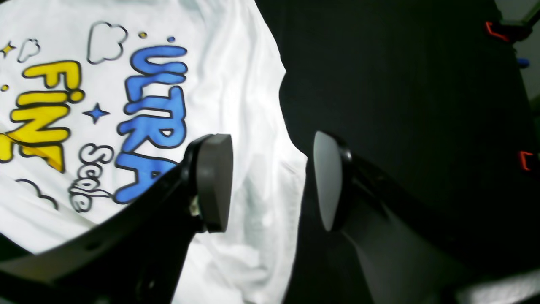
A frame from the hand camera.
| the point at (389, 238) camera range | 6.3 cm |
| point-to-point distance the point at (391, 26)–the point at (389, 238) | 44.2 cm |
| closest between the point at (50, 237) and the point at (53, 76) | The point at (50, 237) |
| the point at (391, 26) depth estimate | 39.2 cm |
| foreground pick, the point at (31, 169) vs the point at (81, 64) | The point at (31, 169) |
